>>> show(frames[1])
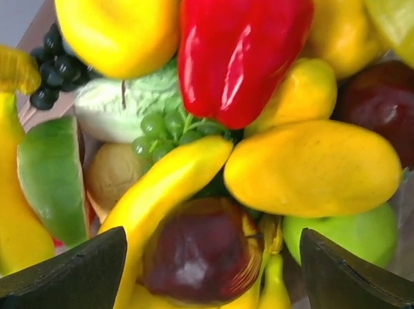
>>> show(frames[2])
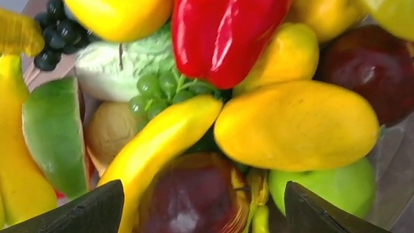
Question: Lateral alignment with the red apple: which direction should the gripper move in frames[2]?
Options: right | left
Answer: right

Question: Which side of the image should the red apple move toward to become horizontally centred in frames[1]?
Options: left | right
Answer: left

